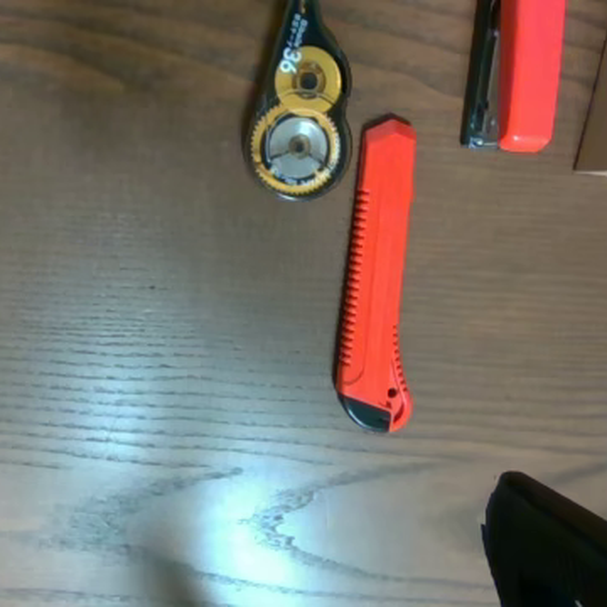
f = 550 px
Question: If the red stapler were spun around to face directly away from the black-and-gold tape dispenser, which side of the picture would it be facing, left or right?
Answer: right

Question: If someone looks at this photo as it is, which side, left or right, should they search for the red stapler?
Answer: right

